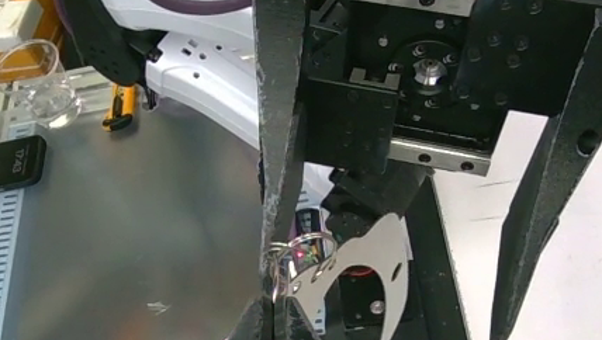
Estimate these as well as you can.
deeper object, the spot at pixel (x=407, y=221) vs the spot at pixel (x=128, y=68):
the spot at pixel (x=407, y=221)
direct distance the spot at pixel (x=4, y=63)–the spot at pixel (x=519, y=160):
70.0 centimeters
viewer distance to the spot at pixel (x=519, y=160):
67.7 centimeters
